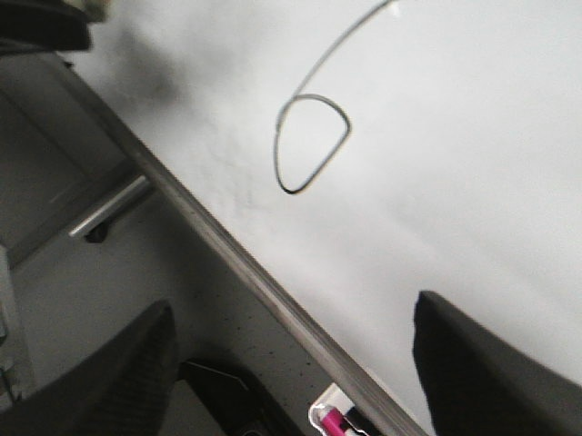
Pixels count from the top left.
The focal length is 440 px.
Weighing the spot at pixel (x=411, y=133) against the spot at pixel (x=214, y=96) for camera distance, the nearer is the spot at pixel (x=411, y=133).
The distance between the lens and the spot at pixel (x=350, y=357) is 25.4 cm.
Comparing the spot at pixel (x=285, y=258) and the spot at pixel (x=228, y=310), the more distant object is the spot at pixel (x=228, y=310).
